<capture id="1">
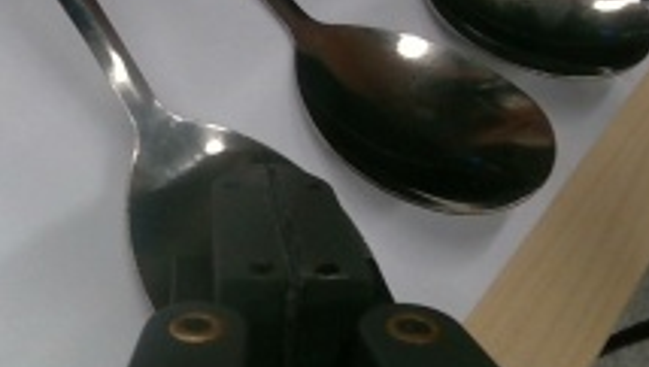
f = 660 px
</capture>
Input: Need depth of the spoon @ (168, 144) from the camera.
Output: That's 3.9 inches.
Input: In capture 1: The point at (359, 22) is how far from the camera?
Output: Its depth is about 5.7 inches.
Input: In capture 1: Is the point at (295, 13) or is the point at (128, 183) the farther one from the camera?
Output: Farther: the point at (295, 13)
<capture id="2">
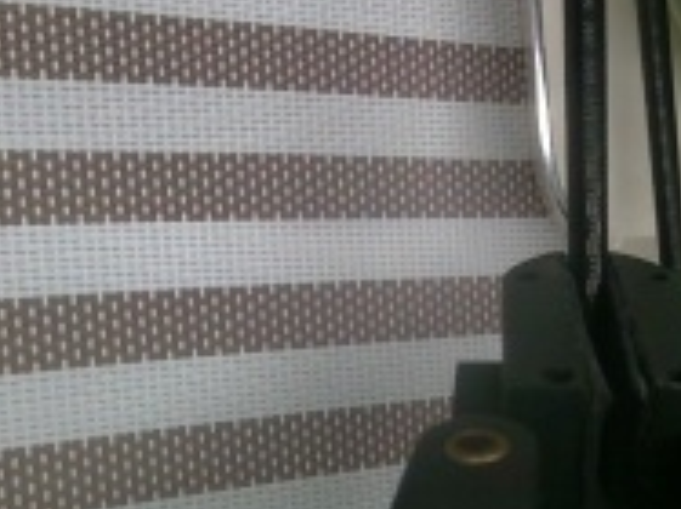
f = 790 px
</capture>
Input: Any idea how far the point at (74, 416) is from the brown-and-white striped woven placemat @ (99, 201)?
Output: Straight line: 1.3 inches.
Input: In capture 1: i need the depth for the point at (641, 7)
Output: It's roughly 5.9 inches from the lens.
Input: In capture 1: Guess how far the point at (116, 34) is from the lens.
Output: I'd say 4.6 inches.
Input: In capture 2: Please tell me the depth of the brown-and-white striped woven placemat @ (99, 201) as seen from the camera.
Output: It's roughly 5.4 inches from the lens.
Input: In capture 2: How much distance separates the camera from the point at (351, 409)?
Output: 5.7 inches or so.
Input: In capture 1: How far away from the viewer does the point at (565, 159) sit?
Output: Close to 6.2 inches.
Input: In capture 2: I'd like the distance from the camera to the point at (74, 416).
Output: I'd say 5.3 inches.
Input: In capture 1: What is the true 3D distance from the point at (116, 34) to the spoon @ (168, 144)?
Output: I get 1.2 inches.
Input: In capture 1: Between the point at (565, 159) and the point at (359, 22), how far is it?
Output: Best guess: 2.2 inches.
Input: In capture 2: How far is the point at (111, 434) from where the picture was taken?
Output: Roughly 5.3 inches.
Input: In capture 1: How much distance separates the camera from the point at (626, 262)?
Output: Approximately 6.8 inches.
